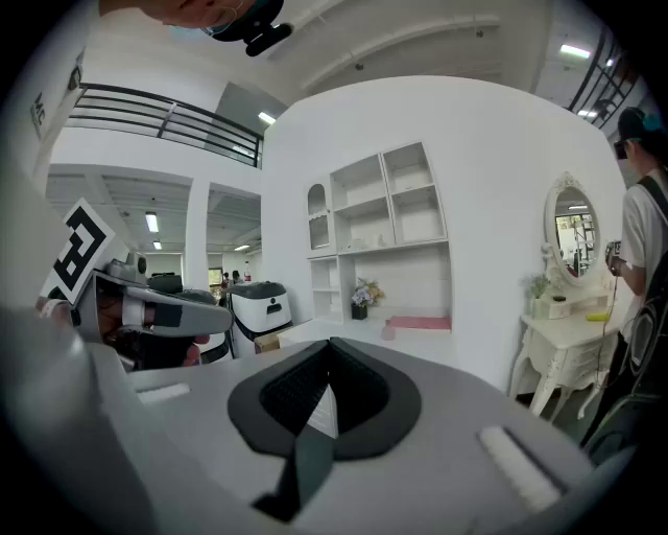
<question>Who's closer to the camera, the flat pink tray @ (426, 324) or the spot at pixel (247, 236)?</question>
<answer>The flat pink tray @ (426, 324) sits closer.</answer>
<question>The small container @ (388, 330) nearer to the lens than the spot at pixel (306, 275)? Answer yes or no.</question>
<answer>yes</answer>
<question>Give me the range from the camera to the spot at pixel (367, 188).</question>
<answer>126.3cm, roughly.</answer>
<question>Find the distance between the spot at pixel (447, 205) and the camera.</question>
<answer>Roughly 85.6cm.</answer>
